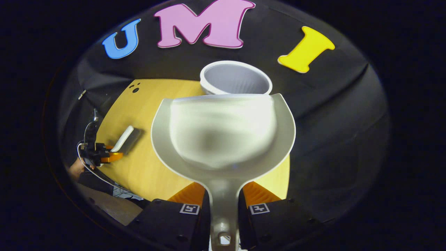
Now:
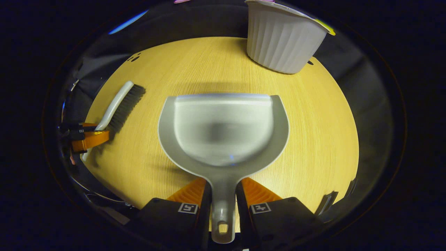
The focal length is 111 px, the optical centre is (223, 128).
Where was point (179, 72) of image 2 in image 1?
hidden
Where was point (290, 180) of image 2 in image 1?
hidden
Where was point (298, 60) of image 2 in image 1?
hidden
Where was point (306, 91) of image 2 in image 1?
hidden
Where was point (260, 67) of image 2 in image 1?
hidden
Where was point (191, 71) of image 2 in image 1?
hidden
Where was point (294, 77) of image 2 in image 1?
hidden
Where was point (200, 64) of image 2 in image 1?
hidden
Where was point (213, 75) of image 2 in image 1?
hidden
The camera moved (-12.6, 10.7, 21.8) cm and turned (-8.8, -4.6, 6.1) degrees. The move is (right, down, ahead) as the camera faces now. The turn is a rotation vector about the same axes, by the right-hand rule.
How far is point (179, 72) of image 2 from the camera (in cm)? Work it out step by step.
In image 1: hidden, so can't triangulate
Depth ≈ 24.2 cm
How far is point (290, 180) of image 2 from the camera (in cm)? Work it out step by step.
In image 1: hidden, so can't triangulate
Depth ≈ 15.4 cm
